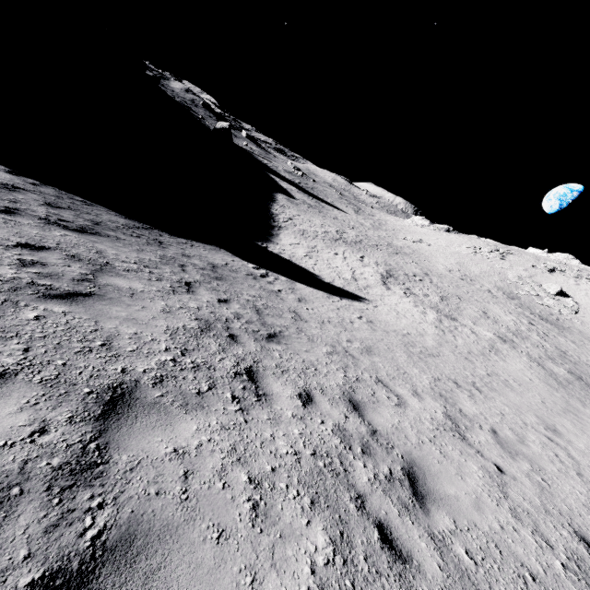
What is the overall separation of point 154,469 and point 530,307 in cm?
4382

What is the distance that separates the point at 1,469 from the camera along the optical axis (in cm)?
203

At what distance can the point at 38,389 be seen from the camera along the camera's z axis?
2.77 meters

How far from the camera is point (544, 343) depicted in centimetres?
2152

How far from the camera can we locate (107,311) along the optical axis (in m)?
4.72

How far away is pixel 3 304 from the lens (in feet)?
12.0

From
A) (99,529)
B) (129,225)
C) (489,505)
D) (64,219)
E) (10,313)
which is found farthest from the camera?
(129,225)

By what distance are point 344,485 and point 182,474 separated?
6.20 ft

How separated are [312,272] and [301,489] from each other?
1784 centimetres

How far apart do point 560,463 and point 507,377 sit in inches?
271

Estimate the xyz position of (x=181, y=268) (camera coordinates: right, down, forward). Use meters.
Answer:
(-3.64, -0.84, 9.43)

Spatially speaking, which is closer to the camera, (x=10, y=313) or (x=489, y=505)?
(x=10, y=313)

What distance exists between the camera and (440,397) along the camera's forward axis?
8.27 metres

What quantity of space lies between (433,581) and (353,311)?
12.6 meters

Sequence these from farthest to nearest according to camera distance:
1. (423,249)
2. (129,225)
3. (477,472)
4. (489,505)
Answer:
(423,249), (129,225), (477,472), (489,505)

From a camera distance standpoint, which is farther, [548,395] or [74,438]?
[548,395]

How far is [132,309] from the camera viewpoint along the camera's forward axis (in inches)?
204

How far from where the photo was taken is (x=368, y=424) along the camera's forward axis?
205 inches

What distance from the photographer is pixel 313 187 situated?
72250mm

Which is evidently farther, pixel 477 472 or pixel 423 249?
pixel 423 249

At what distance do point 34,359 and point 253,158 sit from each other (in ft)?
242

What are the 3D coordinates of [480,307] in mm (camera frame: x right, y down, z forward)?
(16441, 1101, 26109)

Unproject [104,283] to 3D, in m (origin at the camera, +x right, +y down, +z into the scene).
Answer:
(-3.64, -0.22, 5.64)
